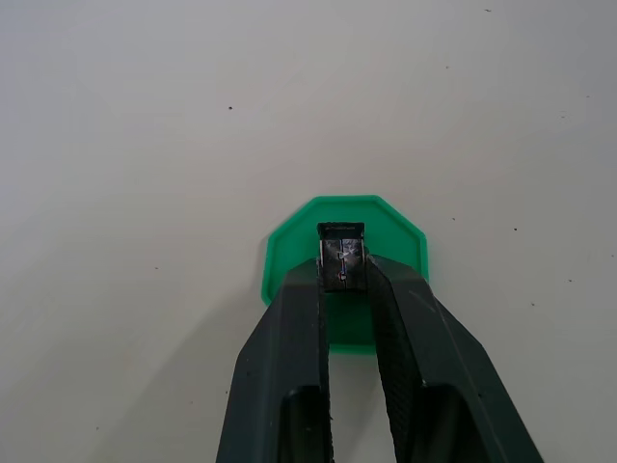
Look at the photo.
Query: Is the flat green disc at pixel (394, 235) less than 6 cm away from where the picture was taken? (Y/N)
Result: N
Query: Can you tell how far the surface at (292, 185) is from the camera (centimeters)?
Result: About 12.2 cm from the camera.
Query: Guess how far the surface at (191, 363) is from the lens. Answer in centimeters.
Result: Approximately 10.4 cm.
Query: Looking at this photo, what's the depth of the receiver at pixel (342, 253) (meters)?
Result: Estimated at 0.100 m.
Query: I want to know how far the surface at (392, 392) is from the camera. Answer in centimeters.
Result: 7.0 cm from the camera.
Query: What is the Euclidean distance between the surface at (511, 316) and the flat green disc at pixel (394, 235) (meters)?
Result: That's roughly 0.036 m.
